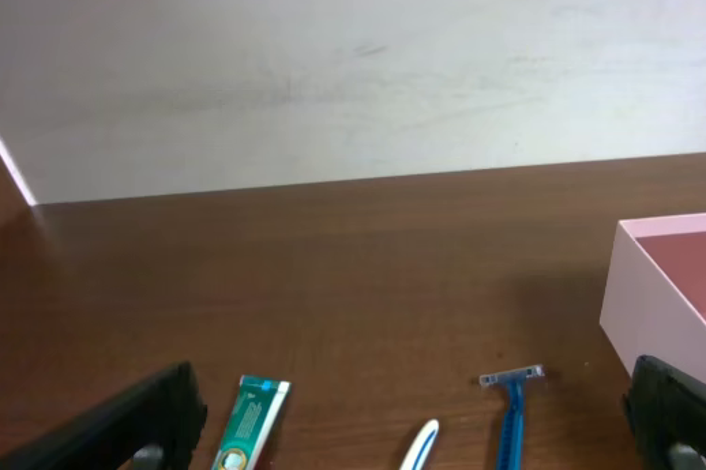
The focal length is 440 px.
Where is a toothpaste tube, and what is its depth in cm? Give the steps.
Pixel: (261, 390)
Edge pixels: (229, 419), (268, 431)
Size in the image = √((268 − 229)² + (431 − 419)²) = 41 px
True size ≈ 2.7 cm
Distance = focal length × true size / size in the image = 440 × 2.7 / 41 = 29.0 cm
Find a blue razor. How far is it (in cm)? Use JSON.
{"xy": [509, 379], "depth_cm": 29.5}
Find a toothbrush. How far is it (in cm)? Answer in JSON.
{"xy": [421, 444], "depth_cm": 25.7}
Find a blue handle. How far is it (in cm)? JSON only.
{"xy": [513, 424], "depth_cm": 26.8}
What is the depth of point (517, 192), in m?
0.55
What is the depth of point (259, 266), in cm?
45.0
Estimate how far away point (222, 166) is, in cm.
60.0
